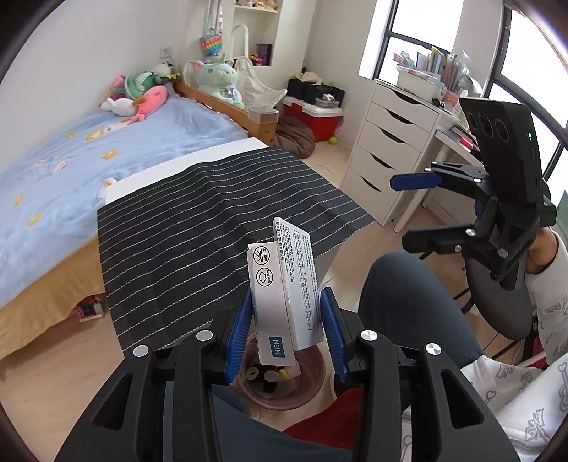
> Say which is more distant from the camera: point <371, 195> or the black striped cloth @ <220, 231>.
Probably point <371, 195>.
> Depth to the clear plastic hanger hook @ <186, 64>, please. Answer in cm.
There isn't a clear plastic hanger hook in this view.
